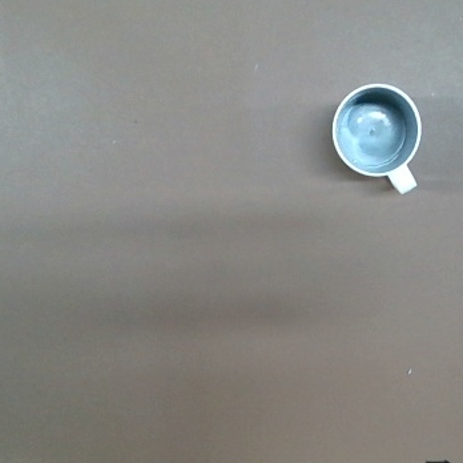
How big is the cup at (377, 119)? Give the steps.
Real size ≈ 9.4 cm
Edges: (372, 175), (381, 84)
Size in pixels = √((381 − 372)² + (175 − 84)²) = 91 px
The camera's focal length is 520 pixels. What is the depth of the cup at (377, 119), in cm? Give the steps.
Depth = focal length × real size ÷ size in pixels = 520 × 9.4 ÷ 91 = 53.7 cm
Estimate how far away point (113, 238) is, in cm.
62.9
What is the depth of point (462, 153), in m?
0.565
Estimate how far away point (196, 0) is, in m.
0.549
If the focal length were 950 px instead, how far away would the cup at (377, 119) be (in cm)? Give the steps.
Depth = focal length × real size ÷ size in pixels = 950 × 9.4 ÷ 91 = 98.1 cm
